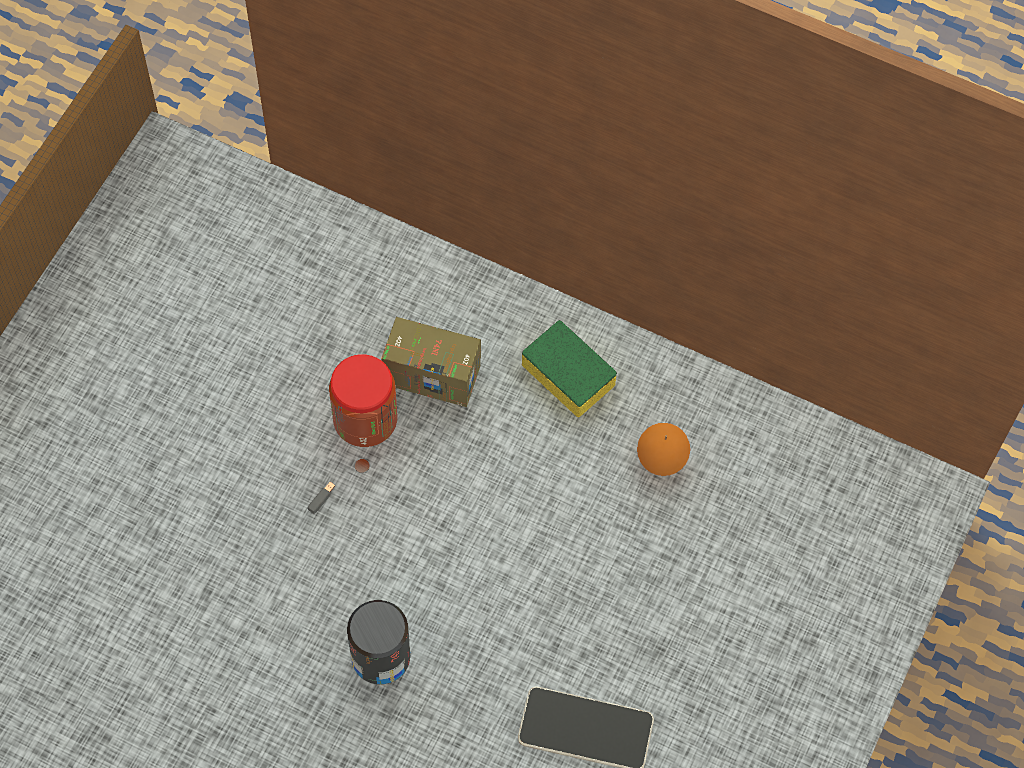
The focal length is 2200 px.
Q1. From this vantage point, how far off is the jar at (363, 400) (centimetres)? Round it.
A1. 277 cm

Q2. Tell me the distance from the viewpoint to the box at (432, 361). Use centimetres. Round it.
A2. 284 cm

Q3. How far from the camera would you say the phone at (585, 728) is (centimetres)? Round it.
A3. 270 cm

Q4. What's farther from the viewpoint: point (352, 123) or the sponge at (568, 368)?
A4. Point (352, 123)

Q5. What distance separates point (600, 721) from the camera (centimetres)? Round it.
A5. 271 cm

